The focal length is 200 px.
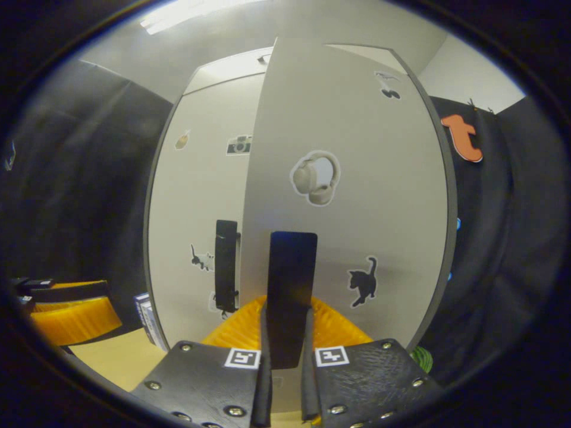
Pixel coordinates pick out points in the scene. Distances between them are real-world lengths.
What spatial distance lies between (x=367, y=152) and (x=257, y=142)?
108 mm

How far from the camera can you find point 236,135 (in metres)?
0.27

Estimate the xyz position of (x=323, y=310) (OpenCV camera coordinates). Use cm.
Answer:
(2.7, 7.6, 11.5)

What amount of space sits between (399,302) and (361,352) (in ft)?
0.44

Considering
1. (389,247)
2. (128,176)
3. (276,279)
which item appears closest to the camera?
(276,279)

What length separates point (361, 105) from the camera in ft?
0.59

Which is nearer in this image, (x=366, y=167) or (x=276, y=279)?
(x=276, y=279)

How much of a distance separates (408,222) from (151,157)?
1080 millimetres

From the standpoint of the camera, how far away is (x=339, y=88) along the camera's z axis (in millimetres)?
183

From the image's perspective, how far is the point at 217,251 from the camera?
231mm

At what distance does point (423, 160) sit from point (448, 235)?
0.10 metres

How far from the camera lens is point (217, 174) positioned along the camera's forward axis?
0.27 metres

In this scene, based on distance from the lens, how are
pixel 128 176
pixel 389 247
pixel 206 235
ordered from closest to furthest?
pixel 389 247 < pixel 206 235 < pixel 128 176

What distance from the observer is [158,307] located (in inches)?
11.57

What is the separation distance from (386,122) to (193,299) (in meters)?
0.41

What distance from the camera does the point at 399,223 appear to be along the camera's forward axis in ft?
0.54

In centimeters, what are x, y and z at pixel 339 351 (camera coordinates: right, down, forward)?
(2.5, 7.1, 6.3)

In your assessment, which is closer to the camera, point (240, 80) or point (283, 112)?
point (283, 112)

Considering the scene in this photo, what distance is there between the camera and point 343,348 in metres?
0.07

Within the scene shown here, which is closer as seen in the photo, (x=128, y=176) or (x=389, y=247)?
(x=389, y=247)

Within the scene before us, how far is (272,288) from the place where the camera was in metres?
0.11

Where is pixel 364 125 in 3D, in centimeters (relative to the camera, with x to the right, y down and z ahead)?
(8.6, -11.0, 17.4)

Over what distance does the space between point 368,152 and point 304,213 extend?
0.321ft
